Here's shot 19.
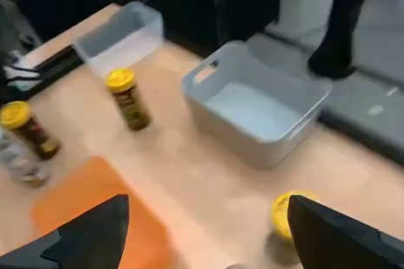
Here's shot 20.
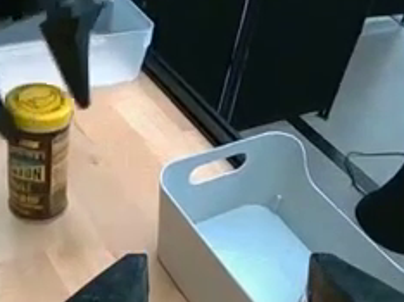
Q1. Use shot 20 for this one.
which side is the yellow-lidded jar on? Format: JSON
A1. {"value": "left"}

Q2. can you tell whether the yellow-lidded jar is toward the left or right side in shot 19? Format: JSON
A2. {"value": "left"}

